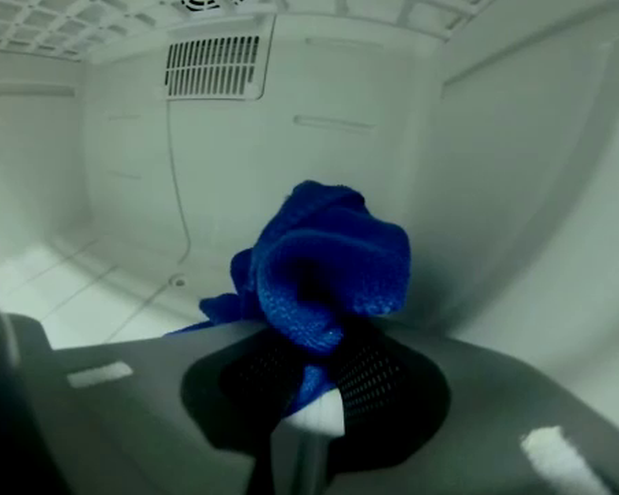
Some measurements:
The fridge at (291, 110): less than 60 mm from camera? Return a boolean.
False
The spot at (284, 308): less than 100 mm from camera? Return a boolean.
True
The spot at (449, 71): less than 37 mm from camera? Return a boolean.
False
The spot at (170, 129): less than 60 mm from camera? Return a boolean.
False
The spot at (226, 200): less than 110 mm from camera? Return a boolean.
False
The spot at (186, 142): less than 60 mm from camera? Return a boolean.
False
